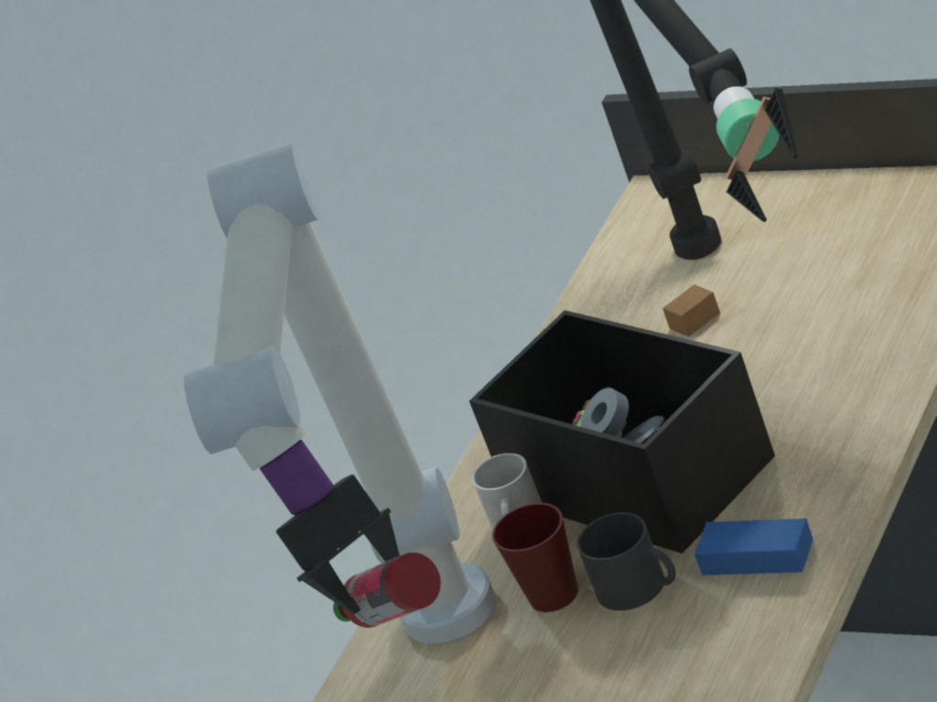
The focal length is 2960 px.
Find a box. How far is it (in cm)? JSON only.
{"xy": [691, 310], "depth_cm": 405.6}
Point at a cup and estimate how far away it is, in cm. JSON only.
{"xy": [538, 555], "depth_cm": 361.6}
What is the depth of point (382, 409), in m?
3.52
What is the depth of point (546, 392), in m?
3.90
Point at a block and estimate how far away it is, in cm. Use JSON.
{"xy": [754, 547], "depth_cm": 359.8}
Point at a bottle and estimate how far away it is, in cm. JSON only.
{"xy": [392, 590], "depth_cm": 316.7}
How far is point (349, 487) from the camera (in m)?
3.25
